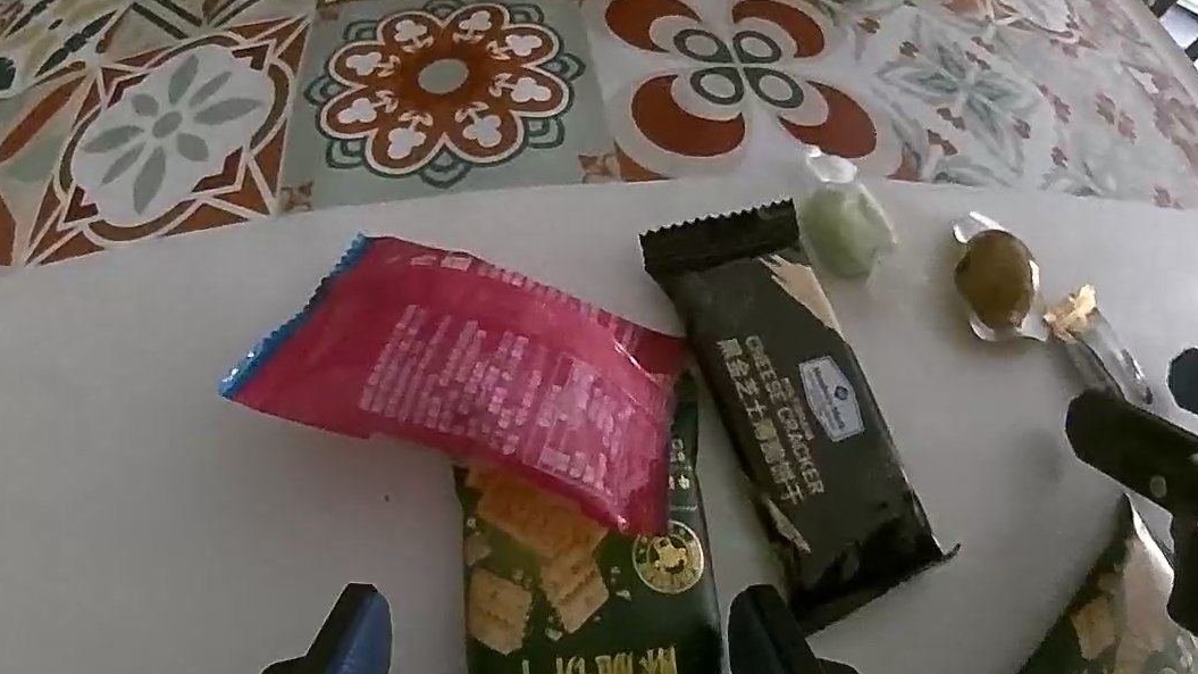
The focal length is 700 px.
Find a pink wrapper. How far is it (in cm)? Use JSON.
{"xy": [438, 348], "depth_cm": 12.2}
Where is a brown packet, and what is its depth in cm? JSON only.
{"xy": [836, 501], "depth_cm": 13.2}
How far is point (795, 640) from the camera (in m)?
0.090
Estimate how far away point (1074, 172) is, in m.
0.188
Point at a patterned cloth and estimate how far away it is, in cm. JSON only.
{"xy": [185, 60], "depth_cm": 19.4}
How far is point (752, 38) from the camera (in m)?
0.199
